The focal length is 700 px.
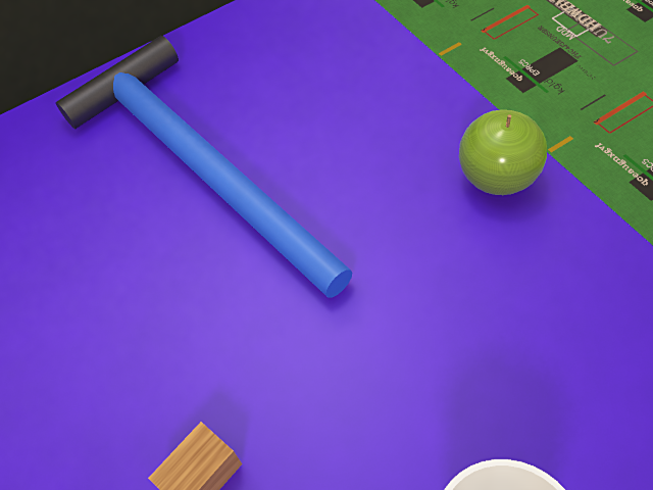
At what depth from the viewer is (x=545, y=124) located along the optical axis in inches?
62.02

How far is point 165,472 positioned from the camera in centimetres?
40.9

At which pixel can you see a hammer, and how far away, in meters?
(202,159), 0.540 meters

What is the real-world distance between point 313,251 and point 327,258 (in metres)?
0.011

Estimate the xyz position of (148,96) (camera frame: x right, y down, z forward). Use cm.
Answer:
(-14.8, -12.4, 58.1)

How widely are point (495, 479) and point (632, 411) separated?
126 millimetres

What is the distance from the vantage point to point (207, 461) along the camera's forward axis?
0.410 m

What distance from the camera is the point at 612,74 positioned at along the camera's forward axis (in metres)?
1.638

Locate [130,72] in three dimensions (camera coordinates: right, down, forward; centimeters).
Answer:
(-17.0, -14.8, 60.2)

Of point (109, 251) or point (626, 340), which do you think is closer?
point (626, 340)

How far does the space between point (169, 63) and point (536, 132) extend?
12.76 inches

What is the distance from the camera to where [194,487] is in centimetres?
40.3

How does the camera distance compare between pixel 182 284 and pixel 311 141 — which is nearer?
pixel 182 284

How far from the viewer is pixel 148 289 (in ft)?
1.673

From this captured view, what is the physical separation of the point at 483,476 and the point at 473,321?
5.42 inches

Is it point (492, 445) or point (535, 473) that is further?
point (492, 445)

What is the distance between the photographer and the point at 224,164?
1.756 ft

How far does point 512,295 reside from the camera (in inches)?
19.04
